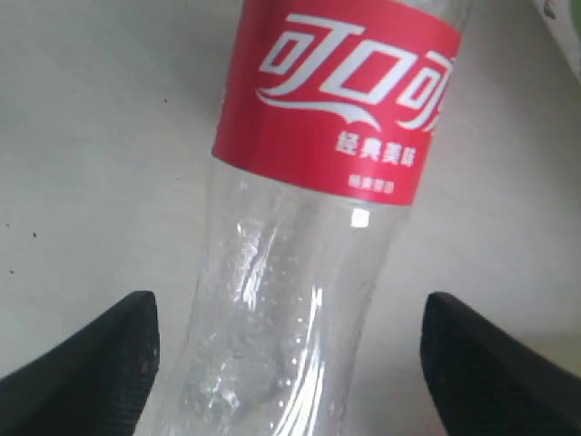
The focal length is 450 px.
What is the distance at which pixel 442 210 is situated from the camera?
0.569 feet

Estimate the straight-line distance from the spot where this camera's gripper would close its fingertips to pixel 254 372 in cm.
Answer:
6.6

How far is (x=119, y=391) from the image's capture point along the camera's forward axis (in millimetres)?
93

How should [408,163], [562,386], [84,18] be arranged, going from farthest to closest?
1. [84,18]
2. [408,163]
3. [562,386]

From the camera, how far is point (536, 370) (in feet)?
0.263

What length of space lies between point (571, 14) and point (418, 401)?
150mm

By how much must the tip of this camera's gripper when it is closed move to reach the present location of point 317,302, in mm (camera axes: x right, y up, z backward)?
(11, -7, -52)

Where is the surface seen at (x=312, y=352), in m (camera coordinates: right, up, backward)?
(0.009, -0.060, -0.176)

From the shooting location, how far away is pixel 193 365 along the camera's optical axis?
0.597 feet

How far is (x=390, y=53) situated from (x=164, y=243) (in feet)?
0.377

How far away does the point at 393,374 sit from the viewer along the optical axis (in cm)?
18.4

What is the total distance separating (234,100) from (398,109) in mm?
41

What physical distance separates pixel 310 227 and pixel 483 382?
9.0 centimetres

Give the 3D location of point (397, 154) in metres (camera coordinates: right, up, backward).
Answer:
(0.027, 0.011, -0.111)

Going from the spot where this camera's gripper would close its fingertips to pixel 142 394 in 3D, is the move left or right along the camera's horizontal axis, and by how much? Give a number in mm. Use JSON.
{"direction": "left", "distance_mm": 34}

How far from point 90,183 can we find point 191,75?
5.7cm

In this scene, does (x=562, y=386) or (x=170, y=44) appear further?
(x=170, y=44)

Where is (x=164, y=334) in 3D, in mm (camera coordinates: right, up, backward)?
(-50, -55, -182)

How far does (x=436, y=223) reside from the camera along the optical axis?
174 millimetres

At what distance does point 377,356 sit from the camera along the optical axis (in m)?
0.183

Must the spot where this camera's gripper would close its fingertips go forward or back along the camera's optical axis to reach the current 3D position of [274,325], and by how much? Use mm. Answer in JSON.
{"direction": "forward", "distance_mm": 51}

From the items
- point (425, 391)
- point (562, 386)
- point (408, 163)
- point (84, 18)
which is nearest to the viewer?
point (562, 386)

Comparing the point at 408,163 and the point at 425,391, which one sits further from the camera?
the point at 425,391

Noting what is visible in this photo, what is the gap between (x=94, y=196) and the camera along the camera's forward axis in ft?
0.571

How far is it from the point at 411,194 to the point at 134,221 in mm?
108

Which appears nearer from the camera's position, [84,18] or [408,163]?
[408,163]

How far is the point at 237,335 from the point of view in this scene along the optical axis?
0.174 meters
